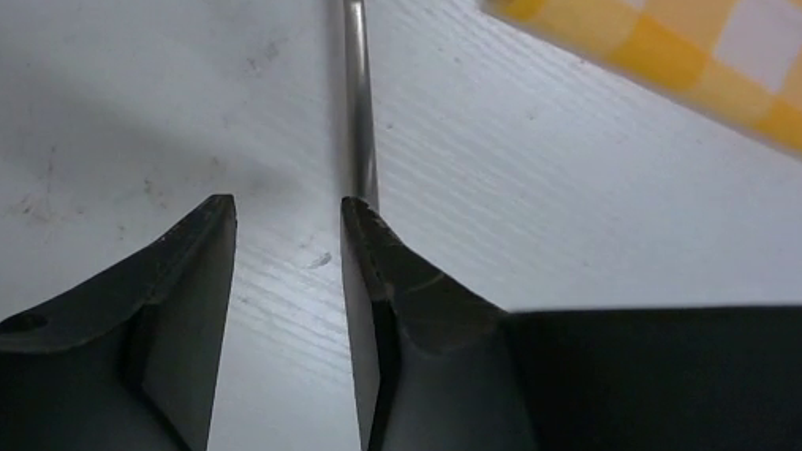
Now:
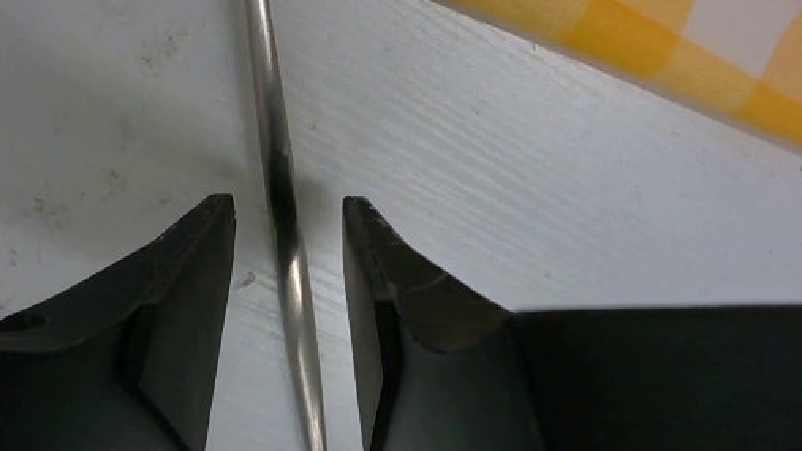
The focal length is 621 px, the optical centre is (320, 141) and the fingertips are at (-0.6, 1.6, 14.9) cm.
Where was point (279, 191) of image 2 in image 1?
[362, 181]
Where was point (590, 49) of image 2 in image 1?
[632, 66]
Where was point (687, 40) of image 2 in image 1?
[715, 60]
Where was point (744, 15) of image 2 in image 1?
[764, 40]
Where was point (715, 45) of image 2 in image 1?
[739, 65]
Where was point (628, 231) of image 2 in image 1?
[657, 228]
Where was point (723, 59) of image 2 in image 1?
[745, 77]
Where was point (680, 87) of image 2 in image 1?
[707, 101]
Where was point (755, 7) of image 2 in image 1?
[773, 33]
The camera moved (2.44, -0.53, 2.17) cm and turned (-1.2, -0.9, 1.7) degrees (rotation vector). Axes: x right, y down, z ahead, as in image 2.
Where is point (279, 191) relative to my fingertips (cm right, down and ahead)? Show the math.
Match in image 1: (362, 181)
Lens distortion: small
Corrected for the turn = (362, 181) rotated by (1.2, 0.9, -1.7) degrees = (373, 167)
Parallax in x = 373 - 279 = 94 px
Pixels from centre = 373 - 320 = 53 px
Depth = (focal length · move right - pixels from centre · move ahead) / parallax = (621 · 2.44 - 53 · 2.17) / 94 = (1515.24 - 115.01) / 94 = 1400.23 / 94 = 14.9 cm
Right of the camera = (x - centre x) · depth / focal length = (279 - 320) · 14.9 / 621 = -1.0 cm
Down from the camera = (y - centre y) · depth / focal length = (191 - 141) · 14.9 / 621 = 1.2 cm
From the fingertips = (right, down, depth) - fingertips = (-1.0, 1.2, 14.9) - (-0.6, 1.6, 14.9) = (-0.4, -0.4, 0.0) cm
Between the fingers? yes
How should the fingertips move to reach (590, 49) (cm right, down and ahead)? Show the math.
Match in image 1: (632, 66)
Lens distortion: small
Corrected for the turn = (632, 66) rotated by (1.2, 0.9, -1.7) degrees = (643, 43)
Parallax in x = 643 - 590 = 53 px
Pixels from centre = 643 - 320 = 323 px
Depth = (focal length · move right - pixels from centre · move ahead) / parallax = (621 · 2.44 - 323 · 2.17) / 53 = (1515.24 - 700.91) / 53 = 814.33 / 53 = 15.4 cm
Right of the camera = (x - centre x) · depth / focal length = (590 - 320) · 15.4 / 621 = 6.7 cm
Down from the camera = (y - centre y) · depth / focal length = (49 - 141) · 15.4 / 621 = -2.3 cm
From the fingertips = (right, down, depth) - fingertips = (6.7, -2.3, 15.4) - (-0.6, 1.6, 14.9) = (7.3, -3.9, 0.5) cm
Between the fingers? no
